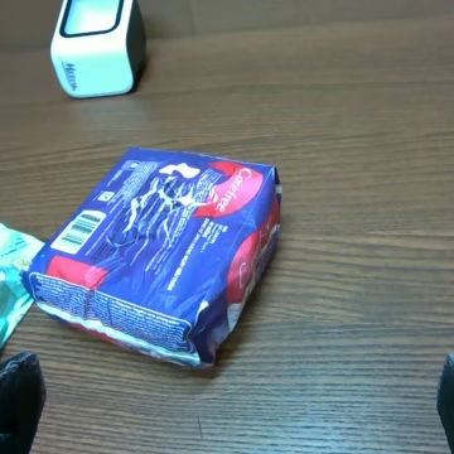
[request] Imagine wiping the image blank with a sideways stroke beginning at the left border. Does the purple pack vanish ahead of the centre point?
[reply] yes
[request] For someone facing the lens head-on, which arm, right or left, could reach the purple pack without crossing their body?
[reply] right
